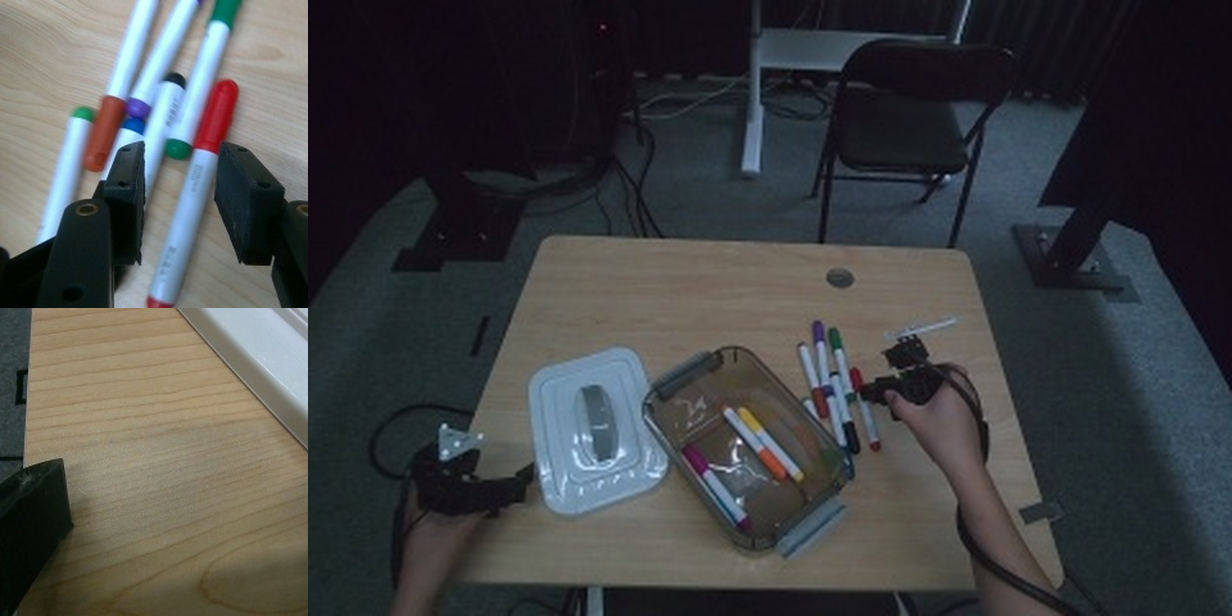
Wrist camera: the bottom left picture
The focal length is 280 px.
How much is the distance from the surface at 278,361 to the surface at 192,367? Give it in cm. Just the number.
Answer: 3.8
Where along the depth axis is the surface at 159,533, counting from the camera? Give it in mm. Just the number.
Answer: 98
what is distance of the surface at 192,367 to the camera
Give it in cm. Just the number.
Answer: 12.8
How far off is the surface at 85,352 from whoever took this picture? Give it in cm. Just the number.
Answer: 13.5
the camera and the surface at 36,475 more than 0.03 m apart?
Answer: yes
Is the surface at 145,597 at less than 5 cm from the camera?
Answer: no
